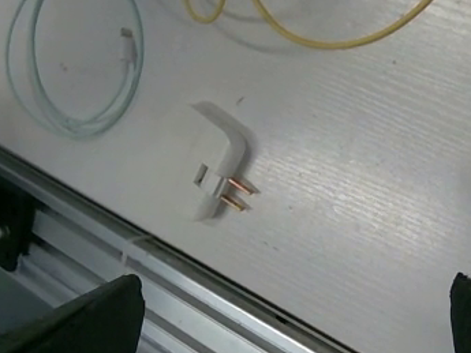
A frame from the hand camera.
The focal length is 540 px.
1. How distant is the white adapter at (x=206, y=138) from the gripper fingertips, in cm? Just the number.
19.8
